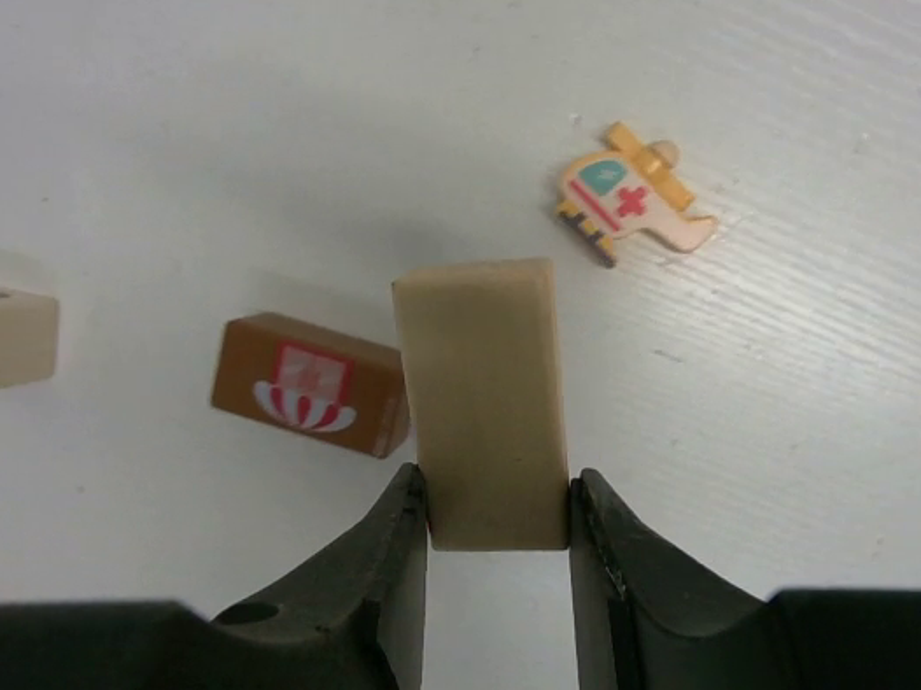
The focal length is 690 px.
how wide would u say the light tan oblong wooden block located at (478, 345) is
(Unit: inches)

1.2

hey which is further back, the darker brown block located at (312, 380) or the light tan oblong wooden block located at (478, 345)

darker brown block

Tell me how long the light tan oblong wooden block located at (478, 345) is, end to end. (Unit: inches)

2.3

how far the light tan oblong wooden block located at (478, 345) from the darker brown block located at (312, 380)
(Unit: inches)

3.8

